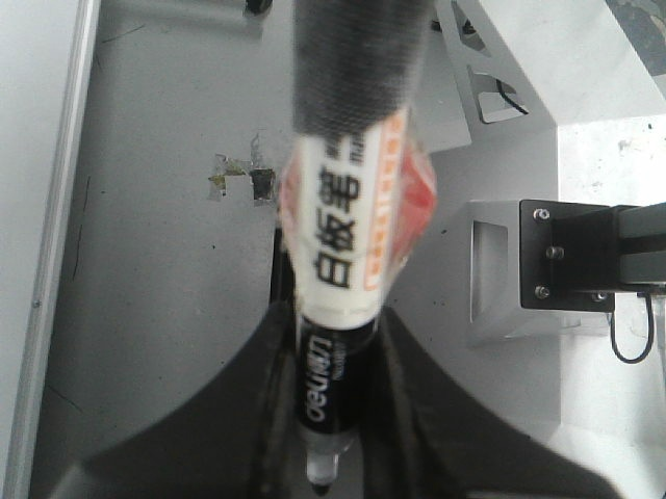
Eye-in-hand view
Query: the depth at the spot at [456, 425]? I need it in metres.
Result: around 0.069 metres
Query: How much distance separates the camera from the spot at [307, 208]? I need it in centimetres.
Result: around 8.1 centimetres
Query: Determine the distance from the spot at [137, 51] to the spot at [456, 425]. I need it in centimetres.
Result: around 115.2 centimetres
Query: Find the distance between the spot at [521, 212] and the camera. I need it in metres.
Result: around 0.343 metres
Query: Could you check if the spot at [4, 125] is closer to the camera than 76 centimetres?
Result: yes
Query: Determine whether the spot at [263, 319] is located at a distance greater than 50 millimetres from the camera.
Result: yes
